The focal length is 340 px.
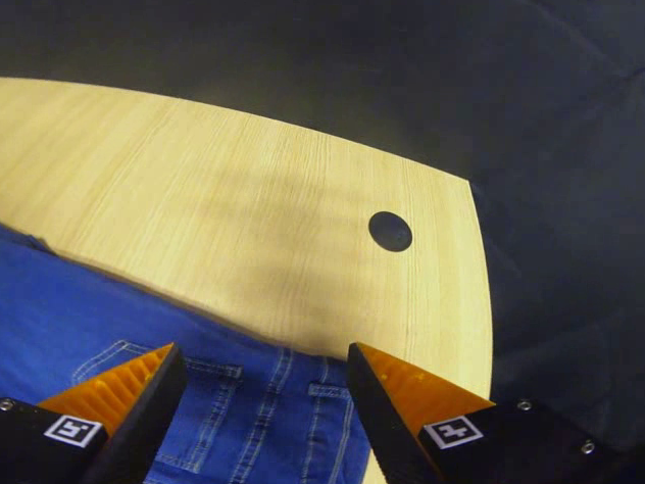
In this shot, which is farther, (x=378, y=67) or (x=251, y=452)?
(x=378, y=67)

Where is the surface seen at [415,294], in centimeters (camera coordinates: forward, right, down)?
(34.2, 10.3, 6.5)

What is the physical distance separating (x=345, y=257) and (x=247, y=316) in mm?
123

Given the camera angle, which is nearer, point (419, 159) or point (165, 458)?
point (165, 458)

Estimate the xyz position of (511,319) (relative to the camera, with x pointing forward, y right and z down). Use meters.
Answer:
(0.481, 0.330, 0.153)

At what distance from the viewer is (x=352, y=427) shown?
0.217 metres

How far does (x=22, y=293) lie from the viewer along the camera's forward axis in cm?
18.5

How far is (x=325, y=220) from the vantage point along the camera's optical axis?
0.356m

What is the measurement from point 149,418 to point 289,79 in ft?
1.334

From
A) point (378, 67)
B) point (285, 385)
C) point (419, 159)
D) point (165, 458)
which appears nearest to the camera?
point (165, 458)

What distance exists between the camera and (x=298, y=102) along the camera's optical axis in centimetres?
39.3

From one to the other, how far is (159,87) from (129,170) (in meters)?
0.180

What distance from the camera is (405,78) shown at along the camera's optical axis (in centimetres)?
33.7

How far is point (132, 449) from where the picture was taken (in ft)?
0.222

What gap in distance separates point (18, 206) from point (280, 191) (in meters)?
0.302

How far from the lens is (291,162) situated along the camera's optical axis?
388mm

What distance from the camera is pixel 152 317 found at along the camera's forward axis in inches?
8.85

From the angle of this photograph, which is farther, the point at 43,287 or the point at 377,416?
the point at 43,287

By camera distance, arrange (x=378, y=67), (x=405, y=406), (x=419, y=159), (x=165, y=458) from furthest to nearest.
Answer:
(x=419, y=159)
(x=378, y=67)
(x=165, y=458)
(x=405, y=406)

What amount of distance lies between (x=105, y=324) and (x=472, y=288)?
384mm

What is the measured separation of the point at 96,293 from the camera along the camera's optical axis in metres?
0.216

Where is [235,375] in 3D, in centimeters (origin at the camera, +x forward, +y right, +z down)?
(22.0, -6.0, 11.4)

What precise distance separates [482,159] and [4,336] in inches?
23.99
